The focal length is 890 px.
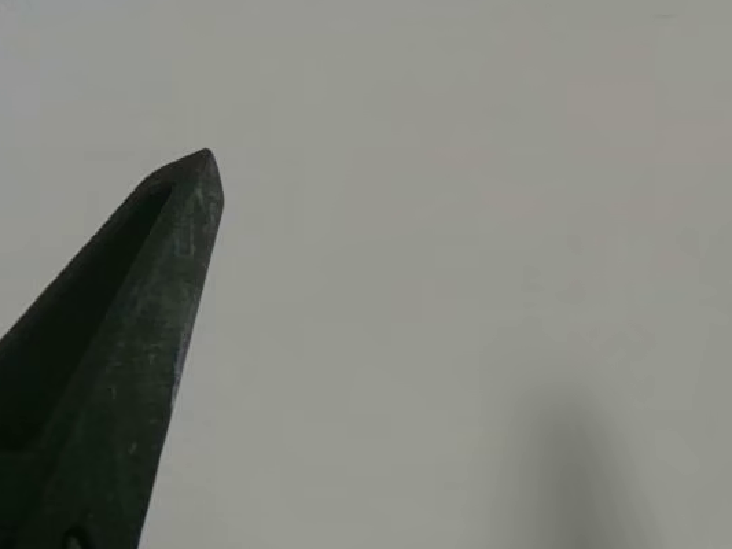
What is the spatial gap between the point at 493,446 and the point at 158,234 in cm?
11.4

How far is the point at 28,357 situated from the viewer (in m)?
0.088

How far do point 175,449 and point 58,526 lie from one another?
0.135m

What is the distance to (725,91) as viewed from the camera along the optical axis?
0.264 metres

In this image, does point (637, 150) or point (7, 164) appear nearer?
point (637, 150)

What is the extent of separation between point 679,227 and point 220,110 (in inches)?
5.91

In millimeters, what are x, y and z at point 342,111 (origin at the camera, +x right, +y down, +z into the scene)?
(-7, -52, 284)

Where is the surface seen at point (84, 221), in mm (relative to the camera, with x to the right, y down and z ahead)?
(-79, -16, 265)

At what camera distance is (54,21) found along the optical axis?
0.343 meters

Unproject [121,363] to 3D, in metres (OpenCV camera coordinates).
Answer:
(-0.023, 0.008, 0.091)

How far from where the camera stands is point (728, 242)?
225 mm

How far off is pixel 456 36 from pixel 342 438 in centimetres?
15.9

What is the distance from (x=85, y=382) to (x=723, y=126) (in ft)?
0.728

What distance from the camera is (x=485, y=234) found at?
23.9cm

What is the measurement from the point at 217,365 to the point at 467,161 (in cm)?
9.3

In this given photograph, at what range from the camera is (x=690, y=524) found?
0.178m

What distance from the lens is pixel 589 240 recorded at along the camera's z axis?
0.762 ft

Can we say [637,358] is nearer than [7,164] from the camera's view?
Yes

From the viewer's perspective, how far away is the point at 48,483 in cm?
7.6

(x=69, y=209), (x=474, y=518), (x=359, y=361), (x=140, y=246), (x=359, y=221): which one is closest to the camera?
(x=140, y=246)

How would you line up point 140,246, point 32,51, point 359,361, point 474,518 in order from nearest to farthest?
point 140,246 < point 474,518 < point 359,361 < point 32,51

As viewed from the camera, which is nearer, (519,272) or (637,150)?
(519,272)

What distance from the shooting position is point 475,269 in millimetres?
232
